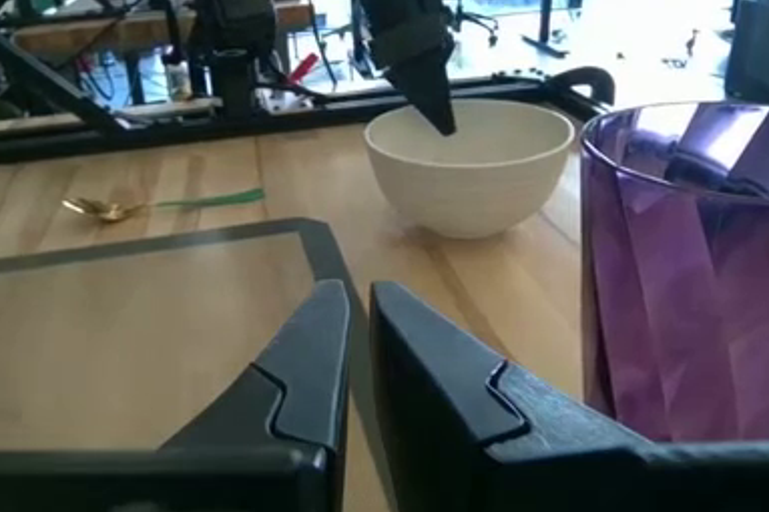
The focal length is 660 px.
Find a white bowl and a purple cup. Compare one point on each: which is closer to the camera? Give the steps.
White bowl: at (464, 181), depth ≈ 43.9 cm
Purple cup: at (749, 199), depth ≈ 16.1 cm
Depths: 16.1 < 43.9
Closer: purple cup
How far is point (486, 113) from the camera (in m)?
0.570
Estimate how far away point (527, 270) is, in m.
0.434
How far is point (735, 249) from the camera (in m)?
0.168
